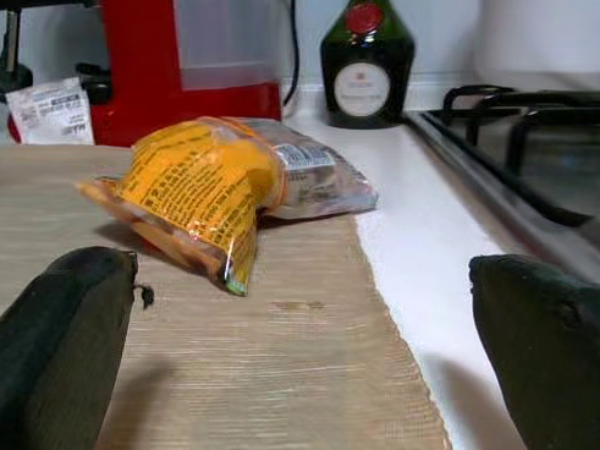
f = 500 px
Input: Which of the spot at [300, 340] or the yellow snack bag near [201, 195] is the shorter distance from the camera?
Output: The spot at [300, 340].
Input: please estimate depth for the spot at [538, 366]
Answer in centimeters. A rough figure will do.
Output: Roughly 8 cm.
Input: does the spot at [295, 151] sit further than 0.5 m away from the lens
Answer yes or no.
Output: No.
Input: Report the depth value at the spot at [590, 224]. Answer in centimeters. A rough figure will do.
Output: Roughly 19 cm.
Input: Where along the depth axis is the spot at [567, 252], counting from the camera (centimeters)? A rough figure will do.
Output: Roughly 18 cm.
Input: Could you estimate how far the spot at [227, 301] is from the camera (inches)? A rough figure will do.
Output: Roughly 7 in.
